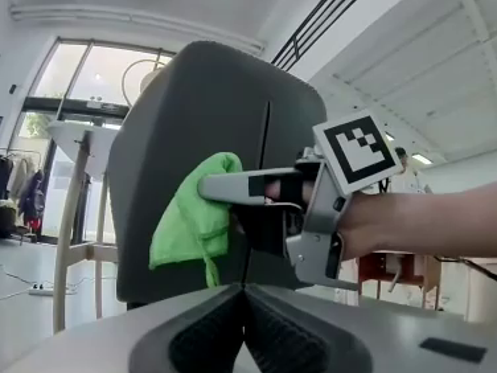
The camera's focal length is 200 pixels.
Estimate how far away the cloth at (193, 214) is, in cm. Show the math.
Actual size ≈ 6.8 cm
Opposite edges: (167, 208), (229, 222)
Apparent size = √((229 − 167)² + (222 − 208)²) = 64 px
Distance from the camera = focal length × actual size ÷ apparent size = 200 × 6.8 ÷ 64 = 21.2 cm
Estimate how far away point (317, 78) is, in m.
2.228
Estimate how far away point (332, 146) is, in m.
0.152
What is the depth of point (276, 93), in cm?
31.8
